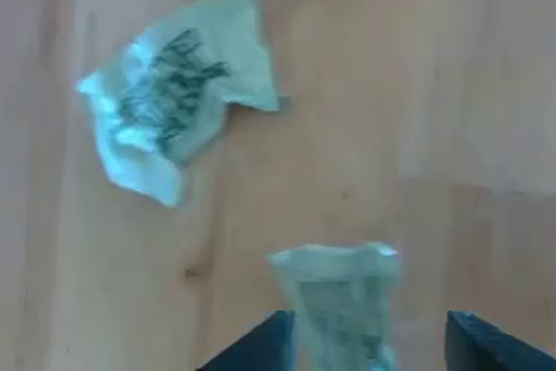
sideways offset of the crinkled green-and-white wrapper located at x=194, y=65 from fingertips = Left 1.8 inches
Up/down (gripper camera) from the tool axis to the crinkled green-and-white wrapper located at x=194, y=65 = Up
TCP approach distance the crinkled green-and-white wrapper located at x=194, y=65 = 1.3 inches
